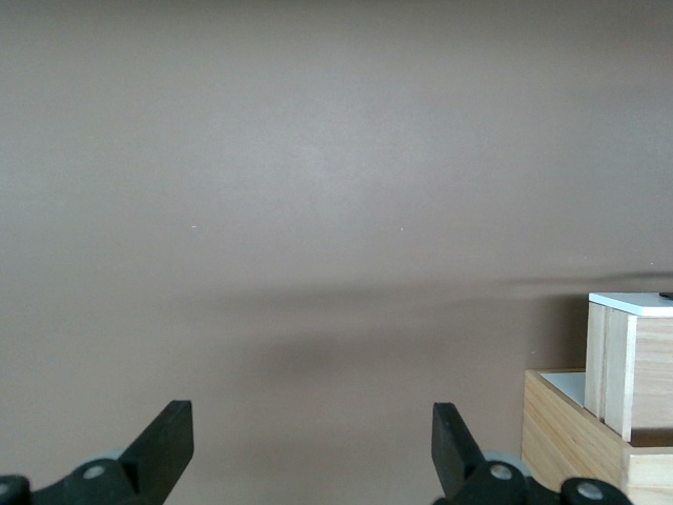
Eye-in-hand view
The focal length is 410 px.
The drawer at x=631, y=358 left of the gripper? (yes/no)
no
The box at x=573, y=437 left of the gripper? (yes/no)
no
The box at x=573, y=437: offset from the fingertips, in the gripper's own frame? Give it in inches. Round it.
11 to the right, 7 down and 11 forward
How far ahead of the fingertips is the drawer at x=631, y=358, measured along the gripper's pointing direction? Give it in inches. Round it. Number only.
9
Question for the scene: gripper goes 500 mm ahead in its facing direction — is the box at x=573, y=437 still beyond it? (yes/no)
no
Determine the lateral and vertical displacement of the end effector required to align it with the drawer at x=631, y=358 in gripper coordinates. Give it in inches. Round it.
11 to the right and 2 down
